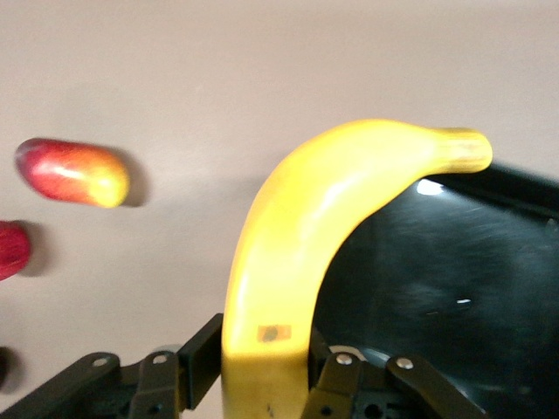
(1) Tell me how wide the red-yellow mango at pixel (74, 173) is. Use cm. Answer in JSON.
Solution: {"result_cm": 6.0}
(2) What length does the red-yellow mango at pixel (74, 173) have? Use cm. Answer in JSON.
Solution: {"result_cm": 11.3}
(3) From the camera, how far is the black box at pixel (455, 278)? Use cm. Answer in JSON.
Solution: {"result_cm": 33.3}
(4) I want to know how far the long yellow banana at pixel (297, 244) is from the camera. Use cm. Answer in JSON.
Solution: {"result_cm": 12.0}
